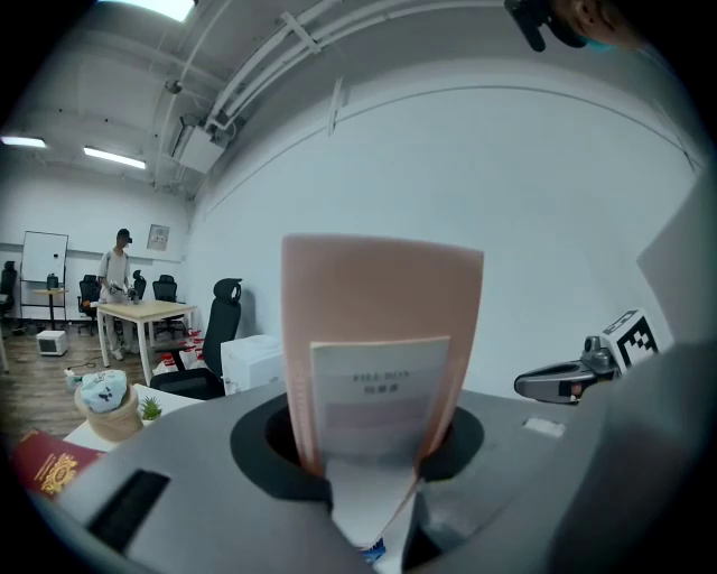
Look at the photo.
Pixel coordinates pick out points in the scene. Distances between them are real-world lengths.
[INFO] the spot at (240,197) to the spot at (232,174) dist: 0.80 metres.
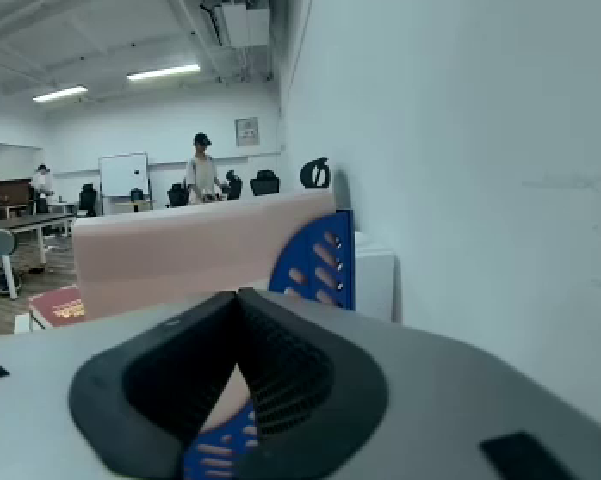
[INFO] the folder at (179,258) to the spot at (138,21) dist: 4.33 metres.
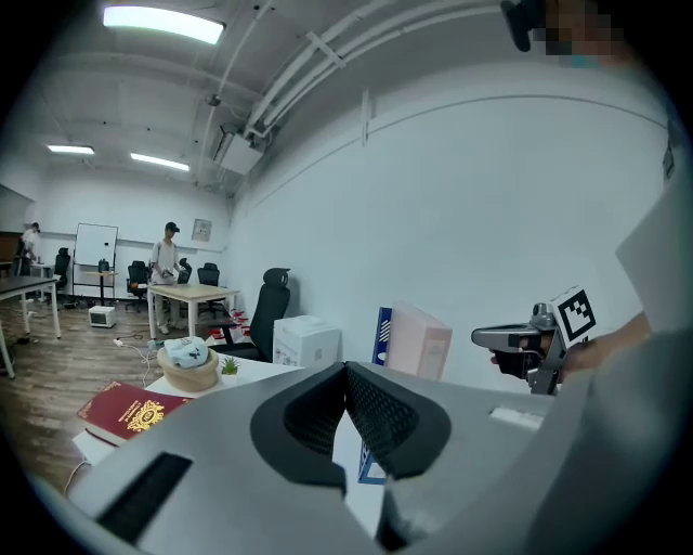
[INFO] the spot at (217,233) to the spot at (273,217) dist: 3.46 metres.
